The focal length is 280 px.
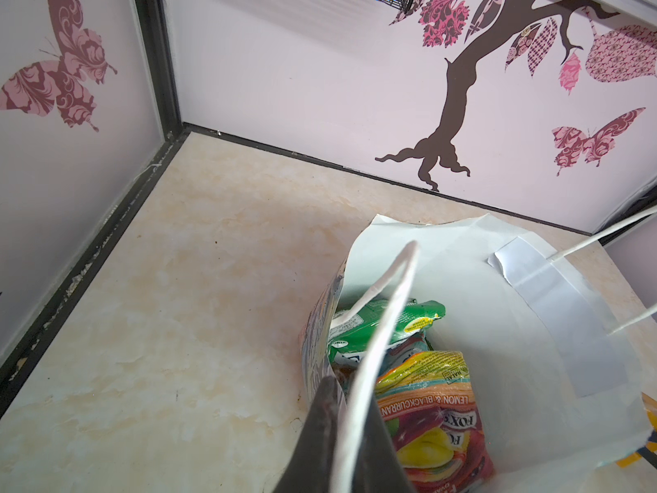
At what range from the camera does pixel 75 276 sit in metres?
0.421

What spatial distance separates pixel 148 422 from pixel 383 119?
2.001ft

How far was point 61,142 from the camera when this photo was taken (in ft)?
1.215

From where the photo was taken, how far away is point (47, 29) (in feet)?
1.040

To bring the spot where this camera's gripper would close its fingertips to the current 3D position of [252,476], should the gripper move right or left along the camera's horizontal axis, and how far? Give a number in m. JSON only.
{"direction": "left", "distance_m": 0.084}

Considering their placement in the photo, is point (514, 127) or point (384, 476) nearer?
point (384, 476)

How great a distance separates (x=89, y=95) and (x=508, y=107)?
75.1cm

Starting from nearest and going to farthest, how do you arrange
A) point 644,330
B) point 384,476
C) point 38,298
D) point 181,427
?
point 384,476 < point 181,427 < point 38,298 < point 644,330

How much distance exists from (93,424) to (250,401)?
0.507 ft

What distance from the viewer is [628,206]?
0.737 metres

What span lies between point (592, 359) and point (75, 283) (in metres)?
0.599

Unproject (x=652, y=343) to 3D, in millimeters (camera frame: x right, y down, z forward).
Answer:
(699, 195, 567)

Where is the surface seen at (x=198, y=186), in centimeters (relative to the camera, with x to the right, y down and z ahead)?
(-23.4, -10.3, 50.9)

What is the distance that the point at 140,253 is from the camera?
0.413 m

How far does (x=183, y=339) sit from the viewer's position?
1.198 feet

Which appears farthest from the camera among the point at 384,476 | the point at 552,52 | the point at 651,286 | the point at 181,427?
the point at 651,286

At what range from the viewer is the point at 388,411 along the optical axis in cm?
22.6

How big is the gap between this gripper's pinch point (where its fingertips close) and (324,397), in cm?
1.6

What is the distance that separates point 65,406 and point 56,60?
1.207 ft

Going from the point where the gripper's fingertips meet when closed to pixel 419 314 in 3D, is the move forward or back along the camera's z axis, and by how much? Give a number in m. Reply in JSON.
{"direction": "forward", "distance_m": 0.158}

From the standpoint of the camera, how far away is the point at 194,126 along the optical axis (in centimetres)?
61.1

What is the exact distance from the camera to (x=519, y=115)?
22.71 inches

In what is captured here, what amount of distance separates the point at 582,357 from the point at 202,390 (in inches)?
14.83

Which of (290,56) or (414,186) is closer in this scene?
(290,56)

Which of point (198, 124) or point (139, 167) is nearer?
point (139, 167)

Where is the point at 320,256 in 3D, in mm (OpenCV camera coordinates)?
(-12, 15, 488)

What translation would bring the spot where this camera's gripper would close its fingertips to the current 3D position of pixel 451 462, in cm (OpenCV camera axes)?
(9.2, 10.9, 11.9)
